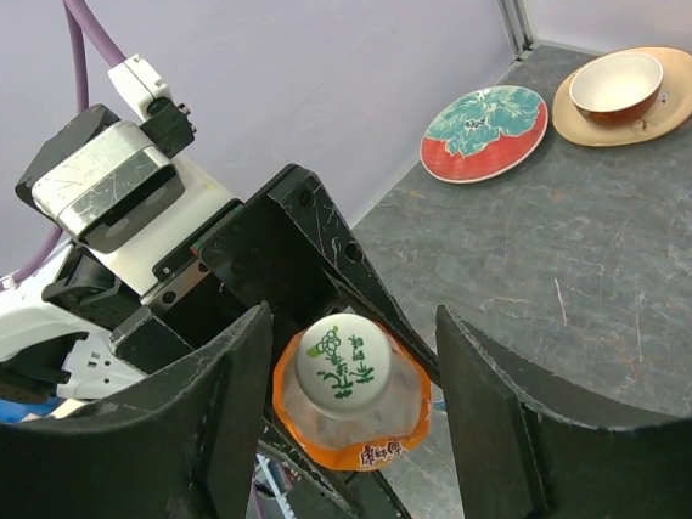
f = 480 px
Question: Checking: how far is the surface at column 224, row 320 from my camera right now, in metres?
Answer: 0.24 metres

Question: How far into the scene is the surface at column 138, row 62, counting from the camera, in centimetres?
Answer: 18 centimetres

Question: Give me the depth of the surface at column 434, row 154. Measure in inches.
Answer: 32 inches

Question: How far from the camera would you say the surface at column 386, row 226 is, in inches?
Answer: 32 inches

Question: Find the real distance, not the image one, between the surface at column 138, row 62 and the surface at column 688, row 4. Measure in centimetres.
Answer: 75 centimetres

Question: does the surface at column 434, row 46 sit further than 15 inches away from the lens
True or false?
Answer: true

